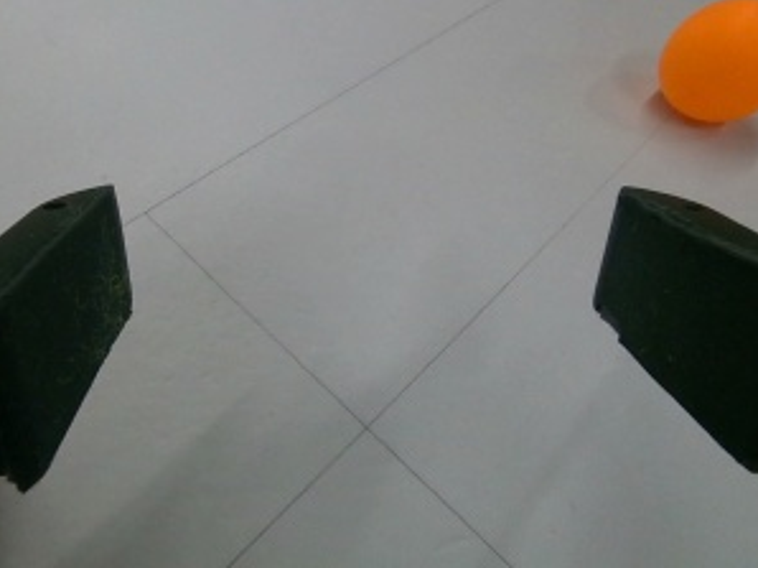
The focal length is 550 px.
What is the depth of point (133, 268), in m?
0.15
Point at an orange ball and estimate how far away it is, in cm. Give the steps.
Position in the image: (733, 49)
Edges: (705, 6), (757, 108)
Span in the image = √((757 - 705)² + (108 - 6)²) = 114 px
Actual span ≈ 3.8 cm
Distance from the camera = focal length · actual span / span in the image = 550 · 3.8 / 114 = 18.3 cm
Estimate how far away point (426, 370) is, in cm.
13.7
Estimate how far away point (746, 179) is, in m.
0.18
